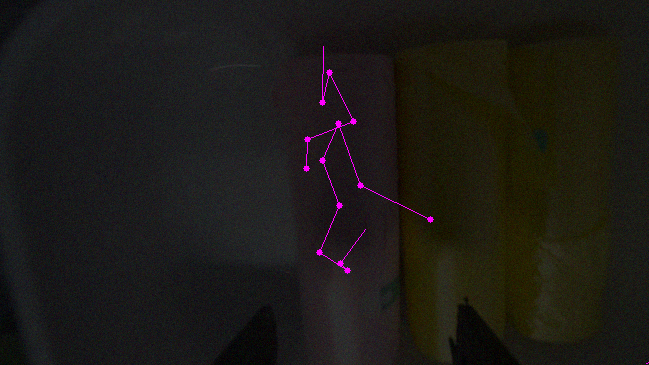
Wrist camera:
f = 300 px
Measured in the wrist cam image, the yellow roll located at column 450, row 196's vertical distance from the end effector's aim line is 2 centimeters up.
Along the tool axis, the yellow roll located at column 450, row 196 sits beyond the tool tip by 4 centimeters.
